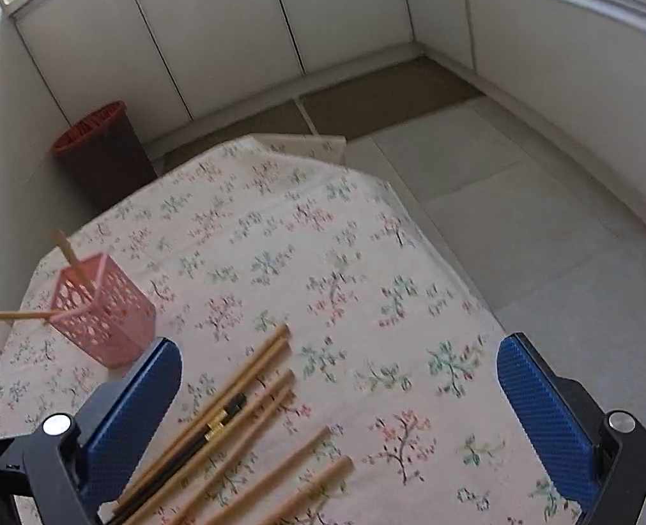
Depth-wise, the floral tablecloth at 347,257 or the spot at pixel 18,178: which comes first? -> It looks like the floral tablecloth at 347,257 is nearer.
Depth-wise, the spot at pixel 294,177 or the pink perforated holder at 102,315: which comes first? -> It looks like the pink perforated holder at 102,315 is nearer.
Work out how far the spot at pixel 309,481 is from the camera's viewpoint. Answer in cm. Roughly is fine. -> It's 26 centimetres away.
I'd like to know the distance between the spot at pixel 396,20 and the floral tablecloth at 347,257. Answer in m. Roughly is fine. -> It comes to 1.09 metres.
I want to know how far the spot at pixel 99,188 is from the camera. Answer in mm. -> Looks like 993 millimetres.
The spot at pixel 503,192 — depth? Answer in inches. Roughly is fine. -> About 29 inches from the camera.
